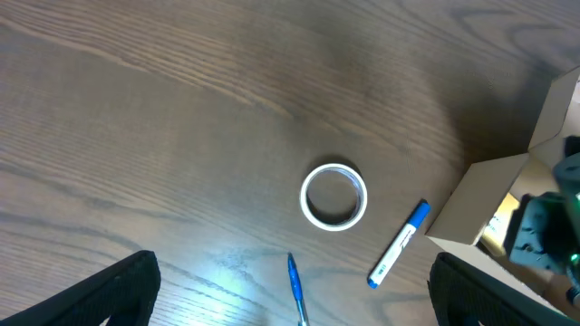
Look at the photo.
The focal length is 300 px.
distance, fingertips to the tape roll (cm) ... 32.6
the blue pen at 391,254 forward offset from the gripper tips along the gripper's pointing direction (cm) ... 23.7
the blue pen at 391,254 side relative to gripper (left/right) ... right
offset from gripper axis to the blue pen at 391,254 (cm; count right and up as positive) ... [13.7, -21.8]
